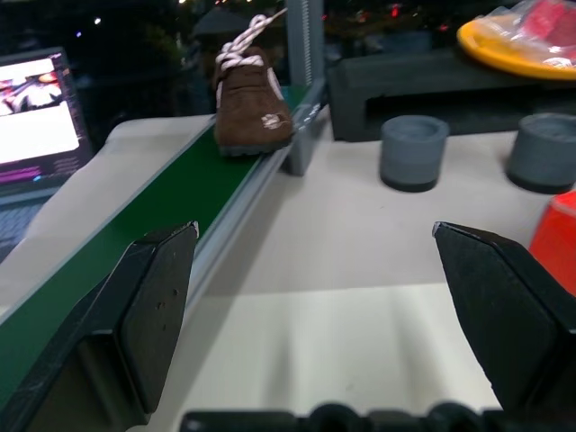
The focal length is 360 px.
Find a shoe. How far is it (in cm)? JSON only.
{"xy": [253, 114], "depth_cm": 30.0}
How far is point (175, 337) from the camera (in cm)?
8.4
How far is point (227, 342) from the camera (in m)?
0.244
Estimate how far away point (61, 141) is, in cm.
58.7
